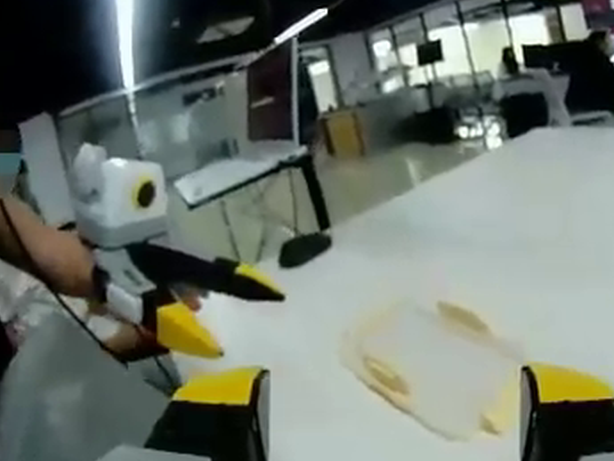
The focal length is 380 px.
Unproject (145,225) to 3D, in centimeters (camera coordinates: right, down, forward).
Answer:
(-14.1, -0.2, 30.6)

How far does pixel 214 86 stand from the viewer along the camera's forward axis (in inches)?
188.52

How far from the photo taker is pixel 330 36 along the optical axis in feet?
16.459

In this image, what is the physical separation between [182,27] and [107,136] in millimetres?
1828

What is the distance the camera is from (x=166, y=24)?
391.5 centimetres

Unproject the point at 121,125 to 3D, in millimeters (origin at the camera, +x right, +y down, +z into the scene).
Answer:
(-2686, -1368, 4752)

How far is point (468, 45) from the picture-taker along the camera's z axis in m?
4.279

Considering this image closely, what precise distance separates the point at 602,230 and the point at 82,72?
5733 mm

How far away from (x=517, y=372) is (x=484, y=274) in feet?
0.567

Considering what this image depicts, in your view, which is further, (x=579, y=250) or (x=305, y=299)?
(x=305, y=299)

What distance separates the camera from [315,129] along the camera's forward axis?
17.972ft

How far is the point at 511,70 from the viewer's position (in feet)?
12.822

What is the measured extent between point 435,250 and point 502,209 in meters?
0.165

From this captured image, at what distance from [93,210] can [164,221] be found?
73 mm

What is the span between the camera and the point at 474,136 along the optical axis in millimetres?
4177

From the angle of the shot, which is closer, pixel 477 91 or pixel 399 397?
pixel 399 397

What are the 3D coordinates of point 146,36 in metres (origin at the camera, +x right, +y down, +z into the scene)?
(-2.164, -2.325, 4.039)

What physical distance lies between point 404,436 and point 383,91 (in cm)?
520.9

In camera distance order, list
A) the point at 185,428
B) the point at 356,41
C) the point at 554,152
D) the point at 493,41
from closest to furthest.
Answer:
the point at 185,428, the point at 554,152, the point at 493,41, the point at 356,41

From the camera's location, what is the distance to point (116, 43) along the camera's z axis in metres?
4.024

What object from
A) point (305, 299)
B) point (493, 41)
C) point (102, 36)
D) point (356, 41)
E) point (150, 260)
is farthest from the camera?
point (356, 41)

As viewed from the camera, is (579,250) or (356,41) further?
(356,41)

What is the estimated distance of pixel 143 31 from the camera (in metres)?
3.860
